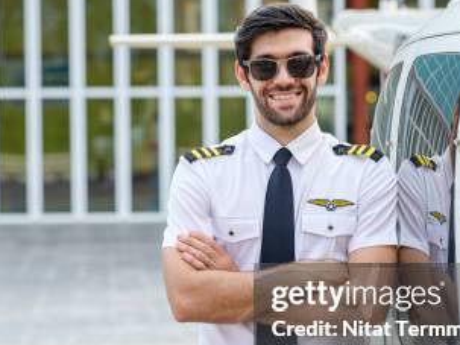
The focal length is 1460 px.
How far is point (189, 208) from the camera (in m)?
3.342
